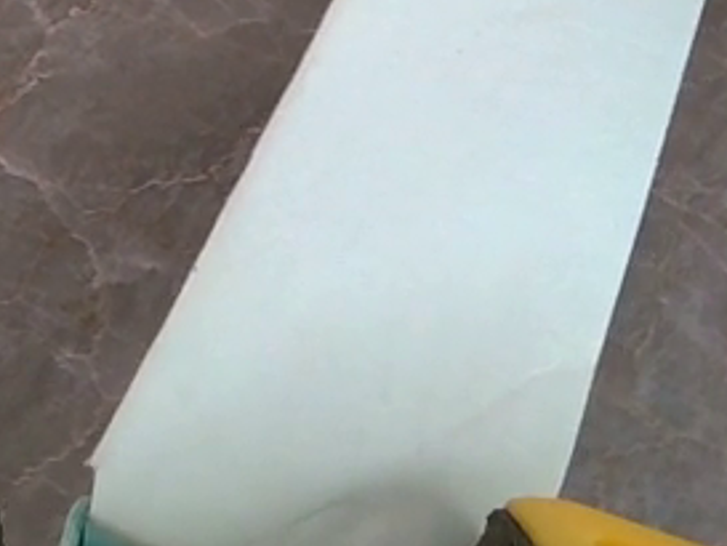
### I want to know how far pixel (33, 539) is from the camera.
Roughly 186 millimetres from the viewpoint.

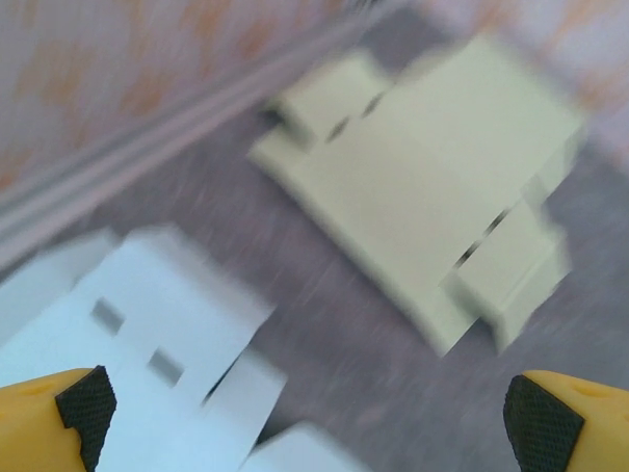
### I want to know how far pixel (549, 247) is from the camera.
Roughly 330 millimetres from the viewpoint.

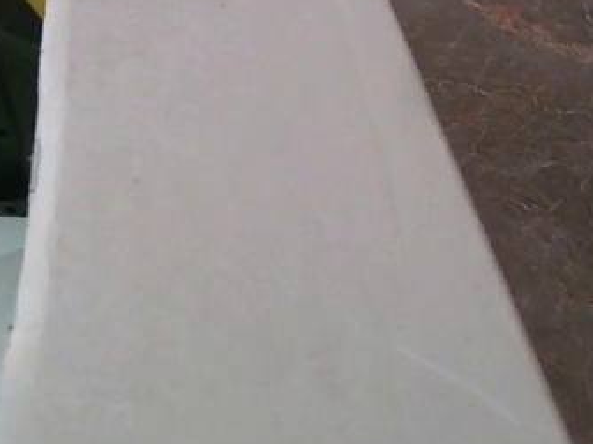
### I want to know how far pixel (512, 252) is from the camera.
Roughly 247 millimetres from the viewpoint.

